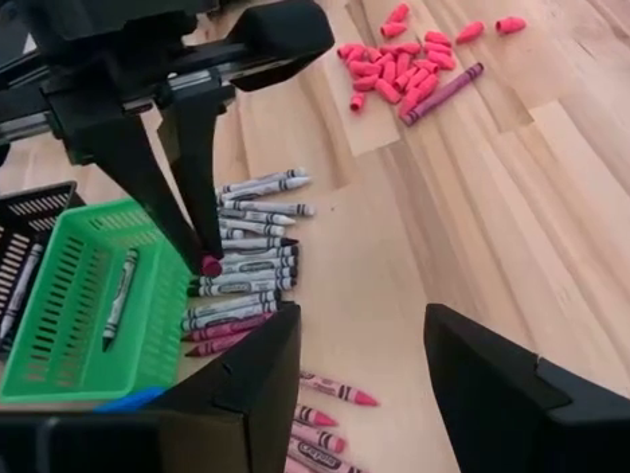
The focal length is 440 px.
Fill the blank with right or left so the sentence is incorrect for the camera view: 'The gripper is not to the ___ of the maroon crayon at (446, 92).'
Left.

Sweeping your gaze from the left side of the picture, which of the grey crayon at (267, 296) or the maroon crayon at (446, 92) would you notice later?
The maroon crayon.

From the camera's view, which way, left or right, would the grey crayon at (267, 296) need to slide to meet the gripper?
Right.

